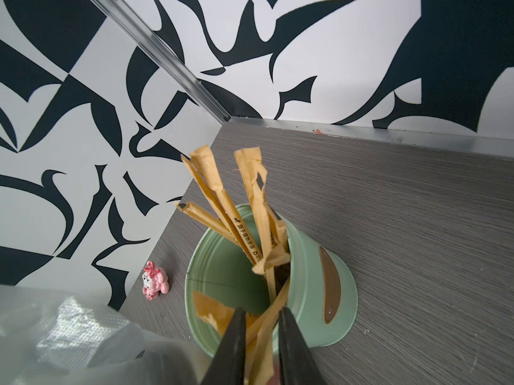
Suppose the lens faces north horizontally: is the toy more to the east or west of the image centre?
west
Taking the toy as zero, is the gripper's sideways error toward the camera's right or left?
right
